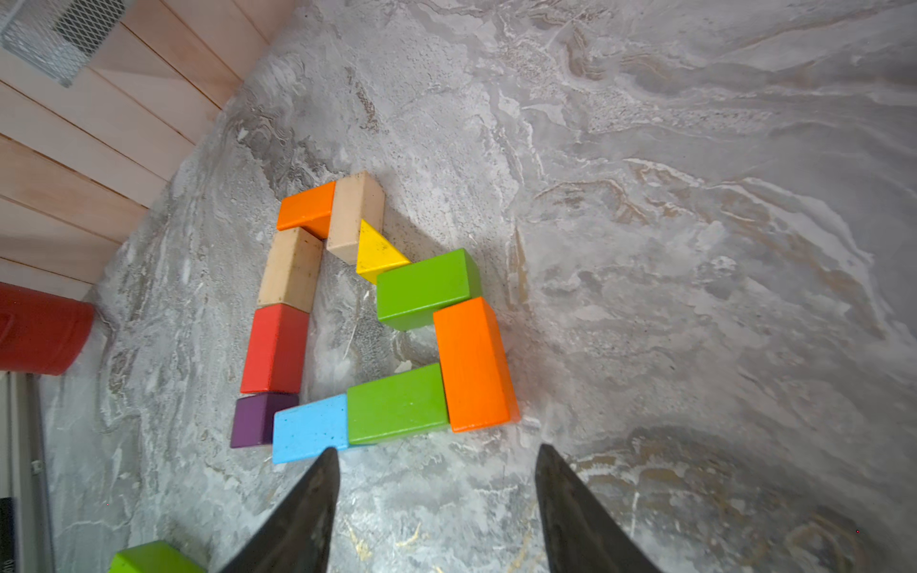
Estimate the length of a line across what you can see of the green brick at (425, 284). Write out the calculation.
Real size ≈ 3.1 cm
Edge pixels: (418, 262), (434, 312)
Size in pixels = √((434 − 418)² + (312 − 262)²) = 52 px
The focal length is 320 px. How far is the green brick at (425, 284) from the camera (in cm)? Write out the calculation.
Depth = focal length × real size / size in pixels = 320 × 3.1 / 52 = 19.1 cm
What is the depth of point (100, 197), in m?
0.460
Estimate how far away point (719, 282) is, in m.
0.156
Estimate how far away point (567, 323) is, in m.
0.178
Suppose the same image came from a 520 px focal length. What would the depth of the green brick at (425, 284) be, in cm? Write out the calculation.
Depth = focal length × real size / size in pixels = 520 × 3.1 / 52 = 31.0 cm
